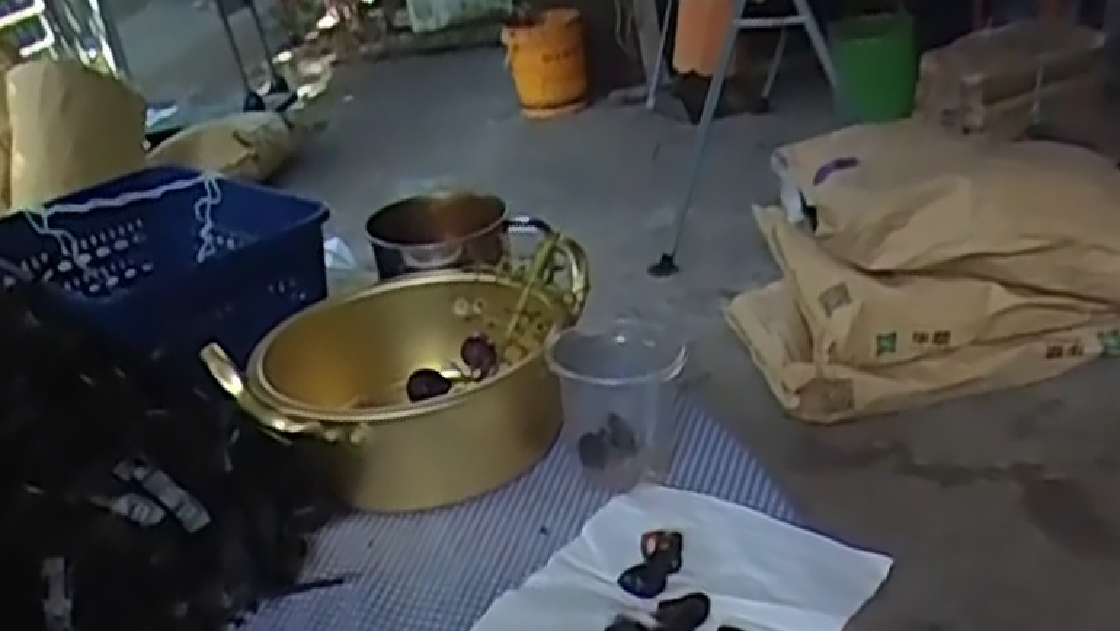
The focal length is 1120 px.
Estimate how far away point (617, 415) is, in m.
0.547
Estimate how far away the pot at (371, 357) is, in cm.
62.9
